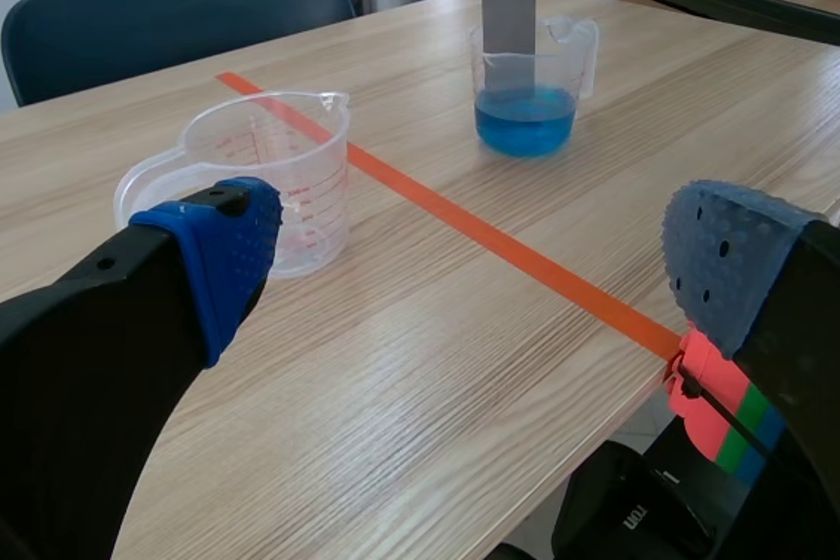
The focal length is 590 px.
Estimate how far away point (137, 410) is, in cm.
8.2
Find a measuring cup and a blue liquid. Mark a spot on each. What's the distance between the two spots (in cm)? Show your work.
Measuring cup: at (281, 137), depth ≈ 35.8 cm
Blue liquid: at (522, 122), depth ≈ 43.8 cm
Difference across the image ≈ 16.3 cm
Depth difference = 43.8 − 35.8 = 8.0 cm
Distance = √(difference across the image² + depth difference²) = √(16.3² + 8.0²) = 18.2 cm
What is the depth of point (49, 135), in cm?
52.0
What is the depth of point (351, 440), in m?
0.255
